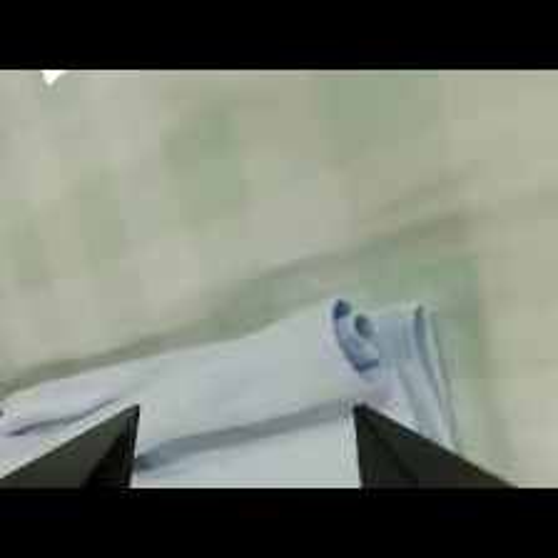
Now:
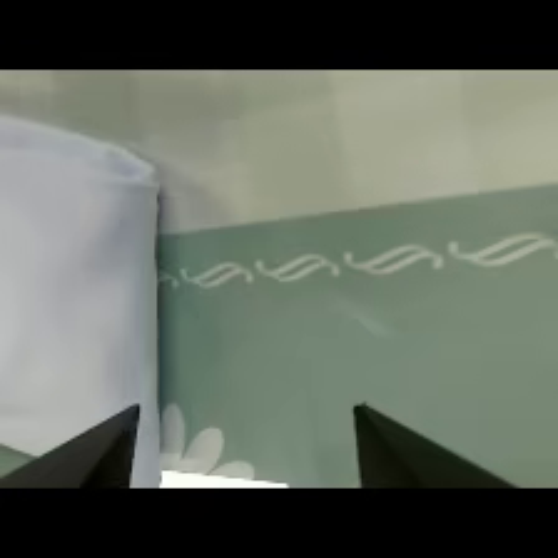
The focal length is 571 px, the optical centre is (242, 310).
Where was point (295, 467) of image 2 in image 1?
out of view
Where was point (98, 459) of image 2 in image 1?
on the gripper
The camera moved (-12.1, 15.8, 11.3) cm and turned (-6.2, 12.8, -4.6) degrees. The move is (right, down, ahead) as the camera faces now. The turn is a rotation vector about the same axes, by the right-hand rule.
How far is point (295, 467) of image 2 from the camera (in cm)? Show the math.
In image 1: out of view, so can't triangulate
Depth ~ 24.4 cm
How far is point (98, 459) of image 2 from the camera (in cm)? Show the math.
In image 1: it moves with the camera, so can't triangulate
Depth ~ 15.2 cm
